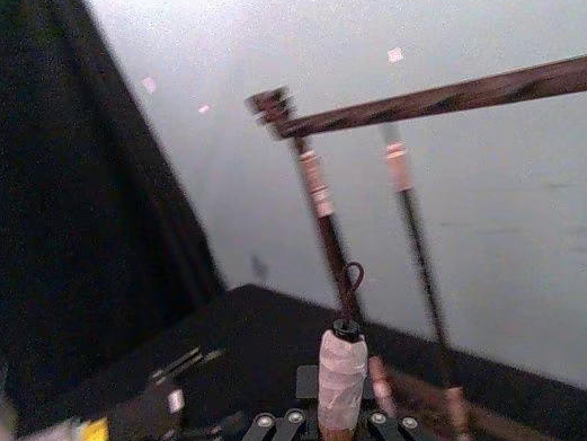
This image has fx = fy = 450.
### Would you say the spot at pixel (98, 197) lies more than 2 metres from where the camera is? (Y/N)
N

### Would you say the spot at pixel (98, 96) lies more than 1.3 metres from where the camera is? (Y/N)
N

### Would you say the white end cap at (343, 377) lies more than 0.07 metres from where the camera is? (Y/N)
Y

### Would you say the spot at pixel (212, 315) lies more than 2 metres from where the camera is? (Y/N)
N

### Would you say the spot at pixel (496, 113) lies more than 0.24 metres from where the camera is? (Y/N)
Y

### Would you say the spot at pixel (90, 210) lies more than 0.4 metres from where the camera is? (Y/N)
Y

